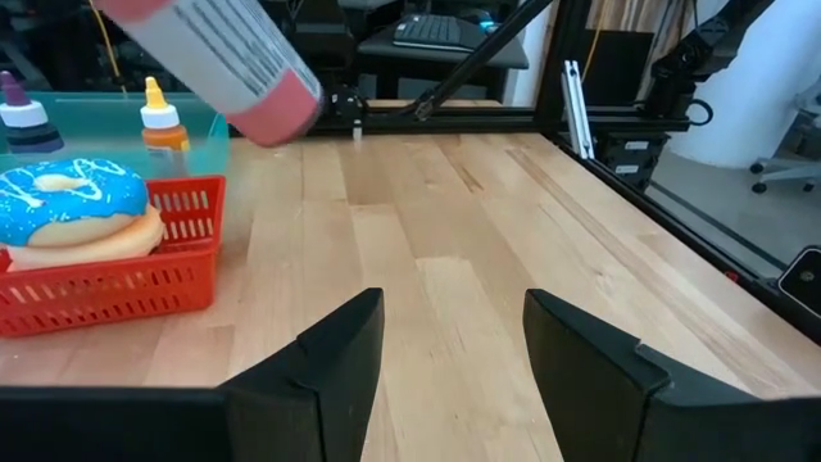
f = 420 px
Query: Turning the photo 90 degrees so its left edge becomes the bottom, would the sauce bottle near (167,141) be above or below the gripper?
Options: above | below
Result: below
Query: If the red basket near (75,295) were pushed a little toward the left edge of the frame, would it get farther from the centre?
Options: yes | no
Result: yes
